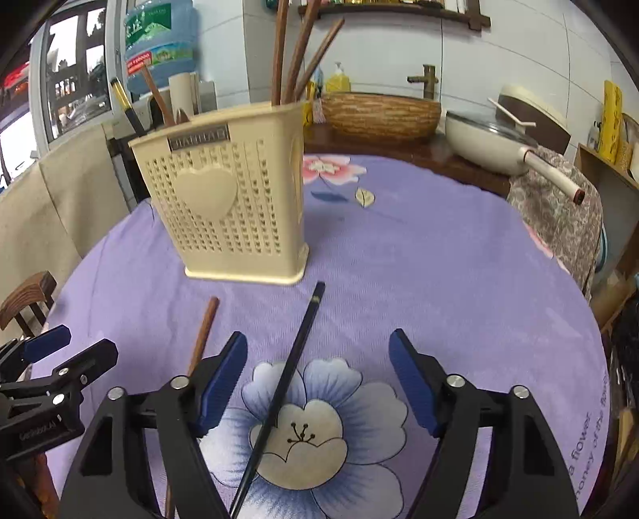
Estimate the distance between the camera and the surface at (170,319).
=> 19.8 centimeters.
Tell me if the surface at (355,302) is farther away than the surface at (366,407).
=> Yep.
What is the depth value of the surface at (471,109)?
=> 67.9 centimeters.
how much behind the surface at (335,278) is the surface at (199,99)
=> 29.5 centimeters.
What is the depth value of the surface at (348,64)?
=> 75.3 centimeters.
